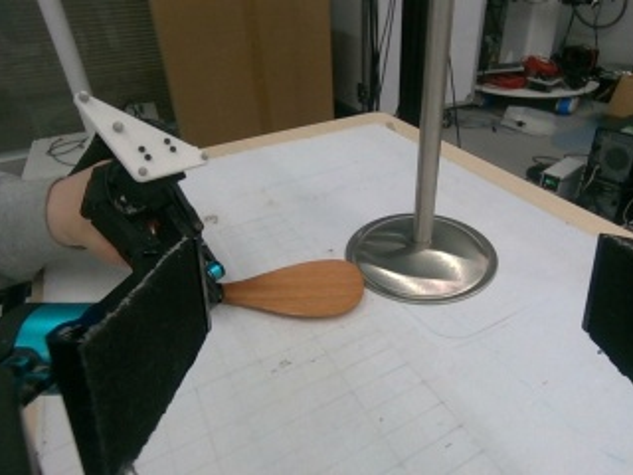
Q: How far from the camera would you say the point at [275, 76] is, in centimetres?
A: Depth: 201.9 cm.
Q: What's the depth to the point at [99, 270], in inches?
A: That's 17.4 in.
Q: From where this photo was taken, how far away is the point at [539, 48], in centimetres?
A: Somewhere near 293.9 cm.
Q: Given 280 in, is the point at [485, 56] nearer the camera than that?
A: Yes
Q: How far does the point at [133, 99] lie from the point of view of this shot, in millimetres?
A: Estimated at 2533 mm.
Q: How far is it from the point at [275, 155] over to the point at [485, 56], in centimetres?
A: Somewhere around 283.5 cm.
